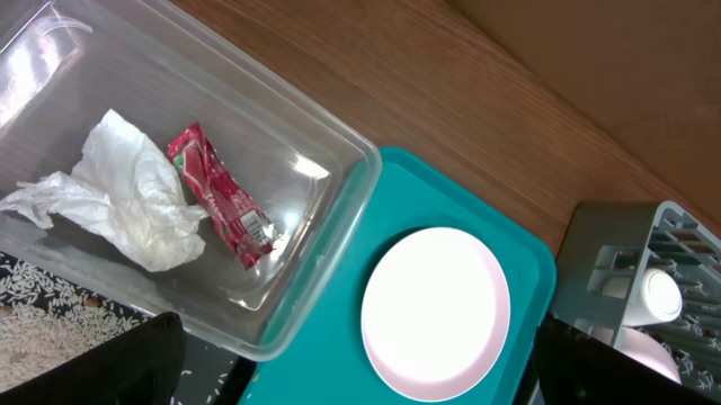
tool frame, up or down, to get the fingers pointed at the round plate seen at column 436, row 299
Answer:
Down.
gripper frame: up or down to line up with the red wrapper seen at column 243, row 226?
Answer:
Down.
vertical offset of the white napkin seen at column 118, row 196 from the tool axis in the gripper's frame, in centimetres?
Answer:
Down by 4.8 cm.
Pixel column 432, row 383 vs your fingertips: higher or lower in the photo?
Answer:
Lower.
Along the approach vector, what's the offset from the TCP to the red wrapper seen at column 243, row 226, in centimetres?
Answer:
20.8 cm.
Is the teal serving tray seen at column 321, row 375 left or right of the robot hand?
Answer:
Left.
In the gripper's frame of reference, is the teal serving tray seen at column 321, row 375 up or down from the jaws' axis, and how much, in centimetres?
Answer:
Down by 24.6 cm.
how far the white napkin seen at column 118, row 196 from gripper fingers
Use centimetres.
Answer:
27.2 cm.
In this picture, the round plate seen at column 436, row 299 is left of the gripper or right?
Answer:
Right.
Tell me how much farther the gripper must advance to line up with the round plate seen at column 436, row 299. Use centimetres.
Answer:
25.5 cm.
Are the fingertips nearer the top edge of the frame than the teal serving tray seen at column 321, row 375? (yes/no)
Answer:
Yes.
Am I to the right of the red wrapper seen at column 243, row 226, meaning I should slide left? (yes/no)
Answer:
Yes.
